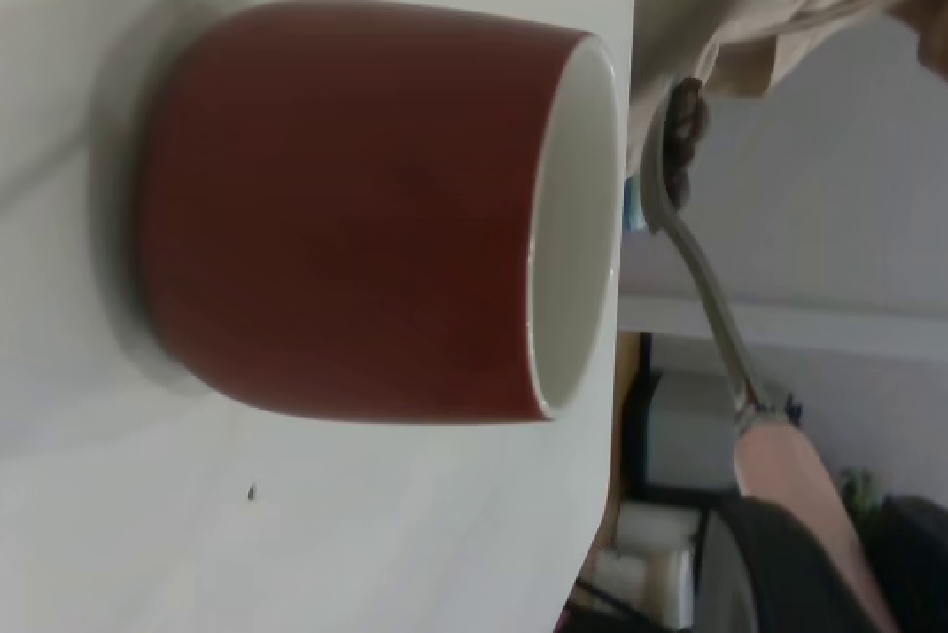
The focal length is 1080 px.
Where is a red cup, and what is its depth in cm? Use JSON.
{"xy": [360, 213], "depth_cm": 19.6}
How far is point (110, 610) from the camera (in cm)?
23.6
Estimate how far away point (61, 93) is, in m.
0.203
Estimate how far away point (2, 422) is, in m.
0.199
